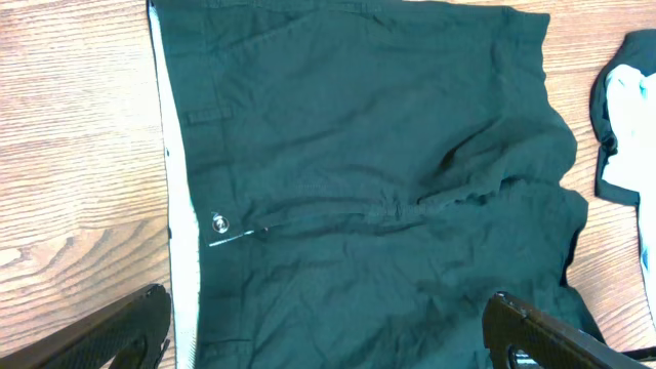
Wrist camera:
Input: depth from camera for pixel (533, 68)
Give it in inches. Digits only.
Output: 18.8
Input: What's the range from the camera to pixel (520, 43)? Give it in inches. Digits only.
Output: 18.6
Input: Range to pixel (302, 251)? Give it in inches. Digits only.
Output: 14.2
Input: For this image, determine the depth of pixel (70, 68). Give it in inches. Digits only.
Output: 12.1
Input: depth check: pixel (454, 212) beyond pixel (269, 129)? True or false?
Output: True
Input: What's the depth to pixel (312, 116)? Give it in inches. Digits only.
Output: 14.7
